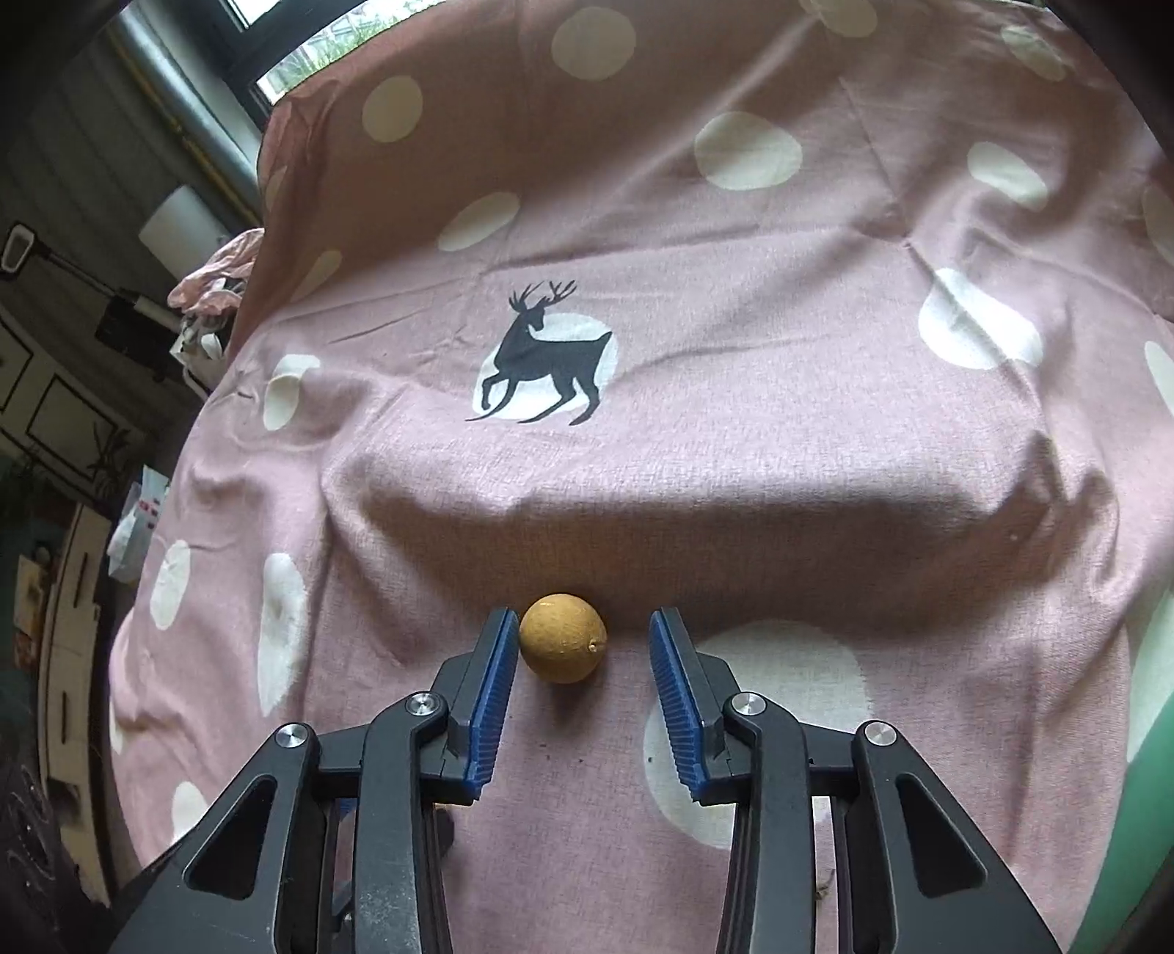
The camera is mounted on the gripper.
(1) If the camera rolled a full turn around its lens axis, which side of the image would the pink cloth at column 862, row 316 be on, right or left?
A) right
B) left
Solution: A)
(2) If the photo were rotated 180 degrees, which side would the pink cloth at column 862, row 316 end up on, right or left?
A) left
B) right
Solution: A)
